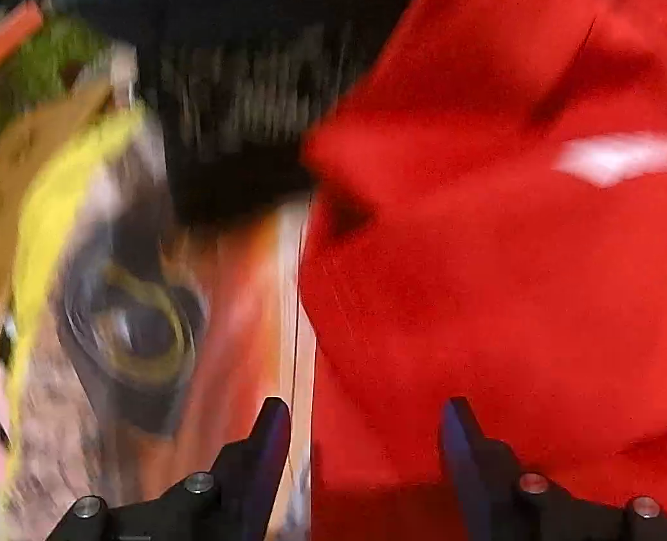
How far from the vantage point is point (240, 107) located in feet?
0.665

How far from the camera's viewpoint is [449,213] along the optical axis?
0.471 ft

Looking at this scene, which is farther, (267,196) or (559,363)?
(267,196)

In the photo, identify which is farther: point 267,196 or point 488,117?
point 267,196

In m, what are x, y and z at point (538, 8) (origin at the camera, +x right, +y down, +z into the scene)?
(0.091, -0.128, 0.137)

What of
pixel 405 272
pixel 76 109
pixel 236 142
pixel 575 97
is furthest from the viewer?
pixel 76 109

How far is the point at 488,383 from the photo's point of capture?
127 mm

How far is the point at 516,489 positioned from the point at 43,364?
0.269 metres

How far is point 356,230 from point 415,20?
0.095 metres

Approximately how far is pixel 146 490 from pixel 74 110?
0.589m

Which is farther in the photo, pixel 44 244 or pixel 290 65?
pixel 44 244

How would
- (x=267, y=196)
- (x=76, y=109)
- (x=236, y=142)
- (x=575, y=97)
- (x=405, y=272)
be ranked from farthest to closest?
(x=76, y=109), (x=267, y=196), (x=236, y=142), (x=575, y=97), (x=405, y=272)

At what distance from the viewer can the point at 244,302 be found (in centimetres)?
23.1

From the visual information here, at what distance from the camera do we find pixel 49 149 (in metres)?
0.458

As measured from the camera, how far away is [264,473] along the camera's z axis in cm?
8.8

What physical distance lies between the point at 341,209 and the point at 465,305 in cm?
7.1

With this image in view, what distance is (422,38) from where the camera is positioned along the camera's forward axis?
142 mm

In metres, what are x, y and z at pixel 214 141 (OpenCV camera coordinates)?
(-0.071, -0.077, 0.219)

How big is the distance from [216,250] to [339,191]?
12.9 centimetres

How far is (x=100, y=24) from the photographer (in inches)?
5.18

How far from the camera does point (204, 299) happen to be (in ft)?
0.812

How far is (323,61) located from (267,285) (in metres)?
0.132

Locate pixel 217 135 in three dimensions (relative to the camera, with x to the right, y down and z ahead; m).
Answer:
(-0.068, -0.079, 0.215)
